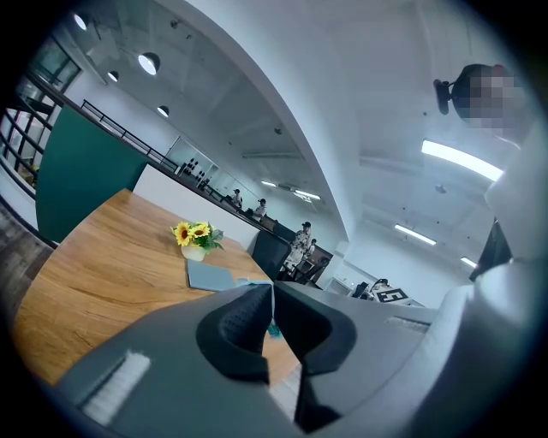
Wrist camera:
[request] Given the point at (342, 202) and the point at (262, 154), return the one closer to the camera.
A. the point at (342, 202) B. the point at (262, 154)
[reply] A.
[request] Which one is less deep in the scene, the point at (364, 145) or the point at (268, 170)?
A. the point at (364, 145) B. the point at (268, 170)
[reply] A.
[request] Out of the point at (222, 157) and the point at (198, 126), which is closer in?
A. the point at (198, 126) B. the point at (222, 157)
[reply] A.
